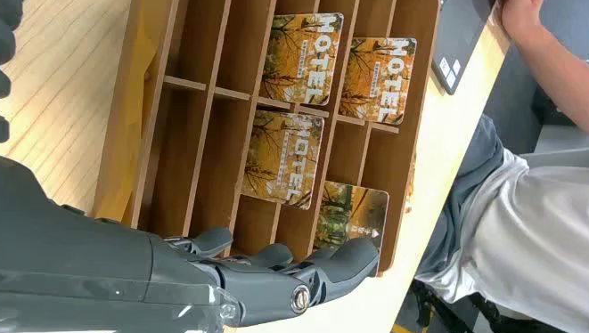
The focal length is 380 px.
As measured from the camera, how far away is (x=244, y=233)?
25.7 centimetres

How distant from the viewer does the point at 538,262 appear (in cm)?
63.6

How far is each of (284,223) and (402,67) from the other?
0.425ft

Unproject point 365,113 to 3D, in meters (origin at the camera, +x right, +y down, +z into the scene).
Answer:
(0.048, -0.036, 0.263)

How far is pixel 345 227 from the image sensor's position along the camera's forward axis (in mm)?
257

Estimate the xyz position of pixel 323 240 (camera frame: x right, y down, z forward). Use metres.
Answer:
(0.019, 0.050, 0.262)

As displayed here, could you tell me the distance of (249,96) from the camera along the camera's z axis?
0.773 feet

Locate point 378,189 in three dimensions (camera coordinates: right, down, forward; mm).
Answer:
(59, 16, 275)

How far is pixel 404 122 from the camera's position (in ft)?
0.875

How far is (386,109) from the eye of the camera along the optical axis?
25.5 cm

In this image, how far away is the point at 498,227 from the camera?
68.5 cm

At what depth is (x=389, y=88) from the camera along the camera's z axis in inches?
10.10

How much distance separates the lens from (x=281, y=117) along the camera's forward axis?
0.812 feet
